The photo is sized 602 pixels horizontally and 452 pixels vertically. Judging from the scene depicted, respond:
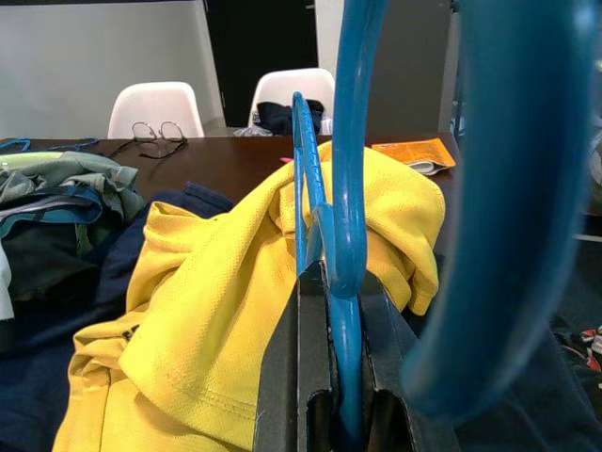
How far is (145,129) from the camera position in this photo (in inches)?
39.74

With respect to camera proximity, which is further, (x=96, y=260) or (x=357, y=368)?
(x=96, y=260)

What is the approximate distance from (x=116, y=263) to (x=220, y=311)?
20.2cm

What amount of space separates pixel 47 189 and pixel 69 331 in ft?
0.423

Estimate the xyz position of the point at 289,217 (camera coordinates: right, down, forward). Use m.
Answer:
(-0.006, -0.002, 0.200)

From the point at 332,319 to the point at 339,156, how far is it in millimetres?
32

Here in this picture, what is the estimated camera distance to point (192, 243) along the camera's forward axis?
258mm

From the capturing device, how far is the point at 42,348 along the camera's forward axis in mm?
275

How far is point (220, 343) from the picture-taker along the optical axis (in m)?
0.162

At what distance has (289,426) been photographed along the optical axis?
60 millimetres

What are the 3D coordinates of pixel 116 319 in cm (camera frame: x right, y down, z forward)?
(-14.6, 7.8, 30.1)

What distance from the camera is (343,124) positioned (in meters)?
0.074

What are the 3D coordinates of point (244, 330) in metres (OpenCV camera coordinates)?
(-0.025, 0.048, 0.168)

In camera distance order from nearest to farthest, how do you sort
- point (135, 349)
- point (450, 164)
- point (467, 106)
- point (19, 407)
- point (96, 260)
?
point (467, 106)
point (135, 349)
point (19, 407)
point (96, 260)
point (450, 164)

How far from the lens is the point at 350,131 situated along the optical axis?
2.91 inches

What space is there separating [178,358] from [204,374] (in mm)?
12

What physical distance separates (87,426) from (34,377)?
2.48 inches

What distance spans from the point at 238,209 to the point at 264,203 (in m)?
0.016

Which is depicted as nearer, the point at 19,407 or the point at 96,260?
the point at 19,407

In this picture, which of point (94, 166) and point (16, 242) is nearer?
point (16, 242)

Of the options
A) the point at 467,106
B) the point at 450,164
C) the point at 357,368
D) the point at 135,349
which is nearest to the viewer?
the point at 467,106

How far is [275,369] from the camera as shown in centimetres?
6.9

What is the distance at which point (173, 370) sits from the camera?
0.495 feet
